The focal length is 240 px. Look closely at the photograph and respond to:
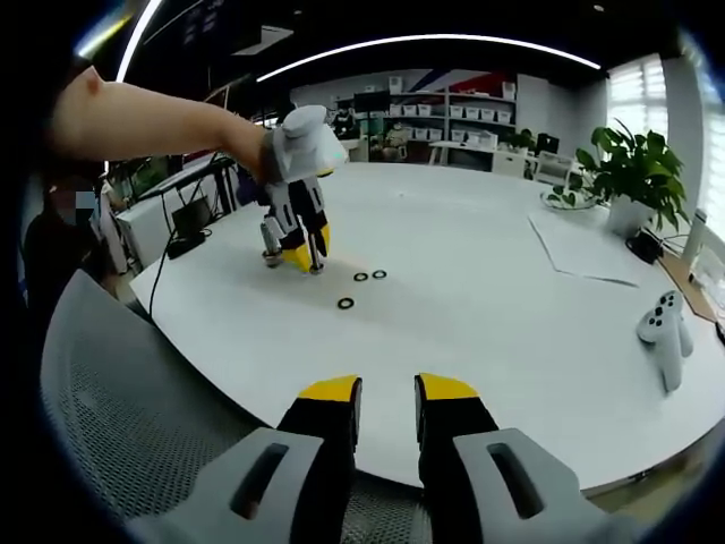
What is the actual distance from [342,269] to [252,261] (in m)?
0.17

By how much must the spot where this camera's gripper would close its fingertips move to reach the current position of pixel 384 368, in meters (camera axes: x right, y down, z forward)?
(-0.004, 0.031, 0.075)

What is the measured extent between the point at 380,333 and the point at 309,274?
0.15 meters

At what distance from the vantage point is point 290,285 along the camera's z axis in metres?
0.32

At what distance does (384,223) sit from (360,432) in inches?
15.30

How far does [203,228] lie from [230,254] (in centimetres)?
28.3

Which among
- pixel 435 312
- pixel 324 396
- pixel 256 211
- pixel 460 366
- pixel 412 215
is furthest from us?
pixel 256 211

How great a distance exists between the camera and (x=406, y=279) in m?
0.31

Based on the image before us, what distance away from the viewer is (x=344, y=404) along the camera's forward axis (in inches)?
3.30

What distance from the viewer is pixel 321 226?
12.59 inches

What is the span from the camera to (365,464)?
0.424 feet

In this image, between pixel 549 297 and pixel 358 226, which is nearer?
pixel 549 297

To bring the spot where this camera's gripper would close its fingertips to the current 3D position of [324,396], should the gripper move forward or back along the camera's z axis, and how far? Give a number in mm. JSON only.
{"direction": "back", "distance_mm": 39}

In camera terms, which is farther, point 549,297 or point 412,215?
point 412,215

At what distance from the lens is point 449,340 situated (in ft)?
0.73

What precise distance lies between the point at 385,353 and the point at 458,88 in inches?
225.20

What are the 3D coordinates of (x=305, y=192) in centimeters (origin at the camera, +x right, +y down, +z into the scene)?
(-9.1, -10.3, 28.8)

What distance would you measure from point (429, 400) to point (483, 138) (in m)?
3.66

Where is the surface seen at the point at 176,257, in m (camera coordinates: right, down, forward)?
(-0.478, -0.034, 0.424)

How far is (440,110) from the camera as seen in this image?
4208 millimetres

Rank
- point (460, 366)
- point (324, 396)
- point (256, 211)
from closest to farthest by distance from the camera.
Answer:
point (324, 396)
point (460, 366)
point (256, 211)

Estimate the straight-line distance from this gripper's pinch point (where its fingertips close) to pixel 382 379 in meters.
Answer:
0.08

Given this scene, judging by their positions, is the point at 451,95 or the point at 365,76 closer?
the point at 451,95

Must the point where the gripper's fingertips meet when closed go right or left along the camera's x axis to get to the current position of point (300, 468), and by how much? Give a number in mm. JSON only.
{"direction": "left", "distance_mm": 32}

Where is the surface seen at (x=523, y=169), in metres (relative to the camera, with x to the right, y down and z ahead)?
(1.874, -1.299, 2.413)

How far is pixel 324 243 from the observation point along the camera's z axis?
0.33 meters

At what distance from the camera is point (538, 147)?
2.58m
